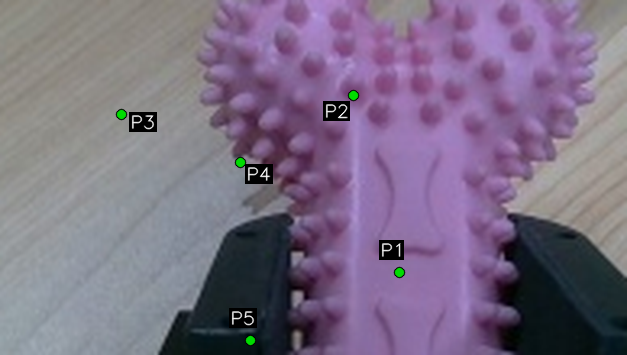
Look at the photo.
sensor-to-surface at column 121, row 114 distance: 18.3 centimeters
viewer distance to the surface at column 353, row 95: 8.3 centimeters
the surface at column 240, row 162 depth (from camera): 17.7 centimeters
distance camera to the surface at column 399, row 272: 7.6 centimeters
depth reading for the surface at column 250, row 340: 7.0 centimeters
